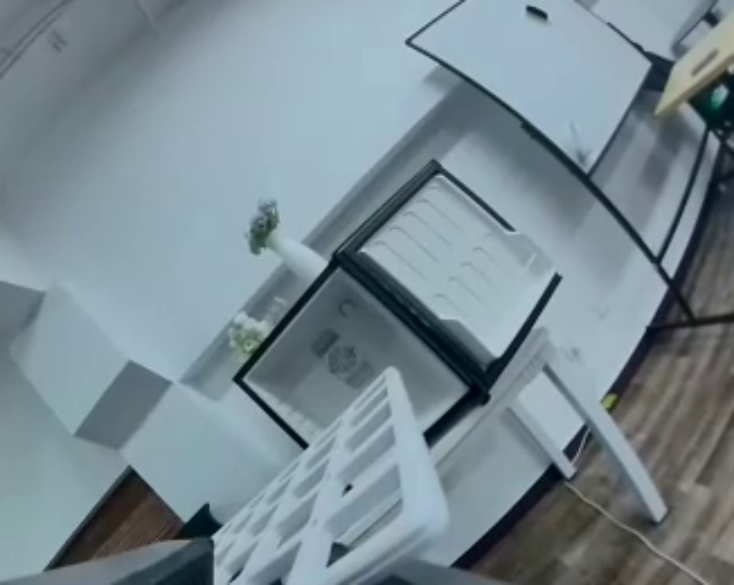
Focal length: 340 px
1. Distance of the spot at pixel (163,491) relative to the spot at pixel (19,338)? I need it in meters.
0.875 m.
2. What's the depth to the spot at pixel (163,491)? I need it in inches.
37.4 in.
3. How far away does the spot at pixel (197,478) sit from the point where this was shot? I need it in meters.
0.981 m.
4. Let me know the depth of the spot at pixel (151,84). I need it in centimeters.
135.9 cm.
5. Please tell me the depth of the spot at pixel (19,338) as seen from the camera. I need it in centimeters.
88.5 cm.
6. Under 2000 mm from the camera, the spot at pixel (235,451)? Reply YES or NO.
YES.
